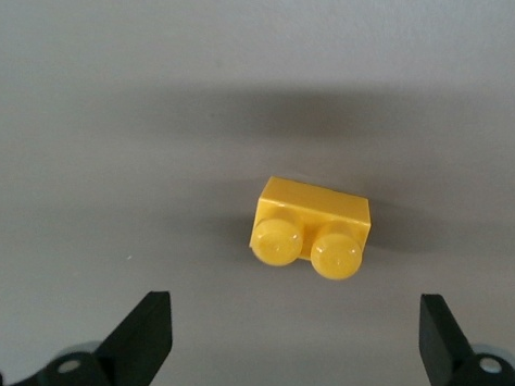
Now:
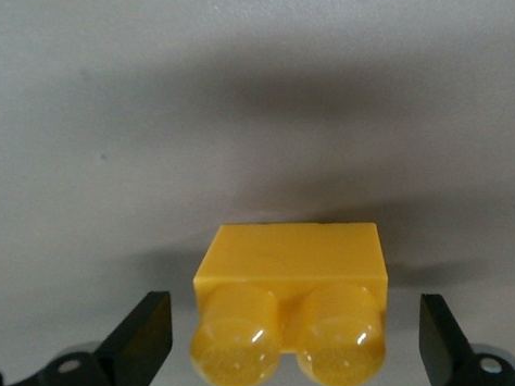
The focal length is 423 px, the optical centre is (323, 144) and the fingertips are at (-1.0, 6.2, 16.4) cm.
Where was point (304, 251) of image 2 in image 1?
[322, 201]
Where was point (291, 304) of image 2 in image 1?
[310, 226]
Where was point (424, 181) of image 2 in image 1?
[405, 177]
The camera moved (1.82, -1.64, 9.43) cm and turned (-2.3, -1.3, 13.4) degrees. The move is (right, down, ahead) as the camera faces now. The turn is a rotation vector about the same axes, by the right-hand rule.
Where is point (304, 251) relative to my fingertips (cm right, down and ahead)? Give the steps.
In image 1: (322, 201)
Lens distortion: small
Without the rotation = (322, 201) rotated by (2.3, 1.3, -13.4) degrees = (343, 182)
Shift in y = 182 - 251 = -69 px
Pixels from centre = 182 - 144 = 38 px
Depth = (focal length * move down - pixels from centre * move ahead) / shift = (423 * (-1.64) - 38 * 9.43) / (-69) = (-693.72 - 358.34) / (-69) = -1052.06 / (-69) = 15.2 cm
Right of the camera = (x - centre x) * depth / focal length = (304 - 323) * 15.2 / 423 = -0.7 cm
Down from the camera = (y - centre y) * depth / focal length = (251 - 144) * 15.2 / 423 = 3.8 cm
Offset = (right, down, depth) - fingertips = (-0.7, 3.8, 15.2) - (-1.0, 6.2, 16.4) = (0.3, -2.4, -1.2) cm
If I closed now, would that point be between the fingertips? no
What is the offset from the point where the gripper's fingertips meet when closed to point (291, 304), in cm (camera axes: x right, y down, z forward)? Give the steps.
In image 1: (310, 226)
Lens distortion: small
Without the rotation = (310, 226) rotated by (2.3, 1.3, -13.4) degrees = (337, 208)
Shift in y = 208 - 304 = -96 px
Pixels from centre = 208 - 144 = 64 px
Depth = (focal length * move down - pixels from centre * move ahead) / shift = (423 * (-1.64) - 64 * 9.43) / (-96) = (-693.72 - 603.52) / (-96) = -1297.24 / (-96) = 13.5 cm
Right of the camera = (x - centre x) * depth / focal length = (291 - 323) * 13.5 / 423 = -1.0 cm
Down from the camera = (y - centre y) * depth / focal length = (304 - 144) * 13.5 / 423 = 5.1 cm
Offset = (right, down, depth) - fingertips = (-1.0, 5.1, 13.5) - (-1.0, 6.2, 16.4) = (0.0, -1.1, -2.9) cm
If I closed now, would that point be between the fingertips? maybe
